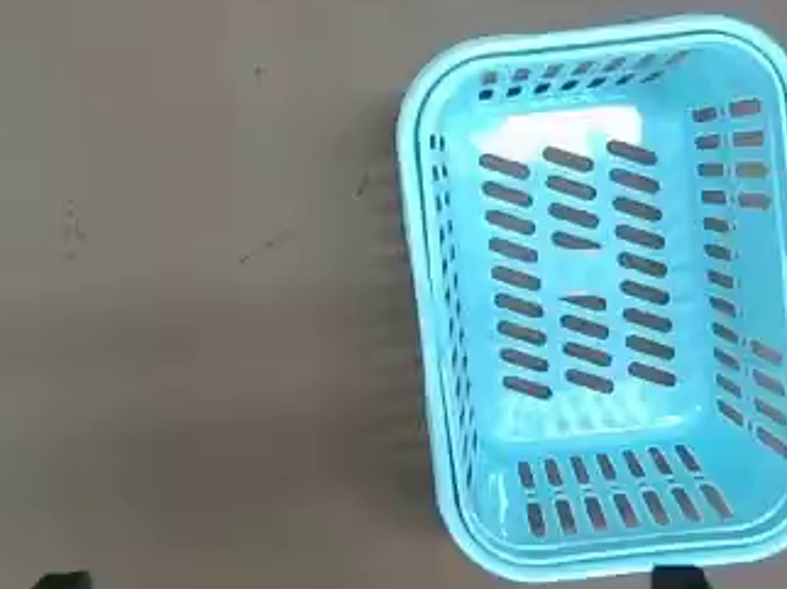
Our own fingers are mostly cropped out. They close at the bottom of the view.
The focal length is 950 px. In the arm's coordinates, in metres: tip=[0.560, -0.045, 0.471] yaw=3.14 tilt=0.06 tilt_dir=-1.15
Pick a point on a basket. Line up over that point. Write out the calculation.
Basket: at (614, 45)
Spot straight below the gripper: (434, 314)
Gap right in the image ≈ 0.089 m
Gap up in the image ≈ 0.131 m
Image right, in the arm's axes = (cos(yaw), sin(yaw)) = (cos(3.14), sin(3.14)) = (-1.000, 0.002)
Image up, in the arm's axes = (-sin(yaw), cos(yaw)) = (-0.002, -1.000)
Move = gap right × image right + gap up × image up = 0.089 × (-1.000, 0.002) + 0.131 × (-0.002, -1.000) = (-0.089, -0.131) m
Goal = tip + move = (0.560, -0.045) + (-0.089, -0.131) = (0.471, -0.176) m
Distance to move = √((-0.089)² + (-0.131)²) = 0.158 m
Lined up already (within 0.02 m)? 0.158 ≥ 0.02, so no
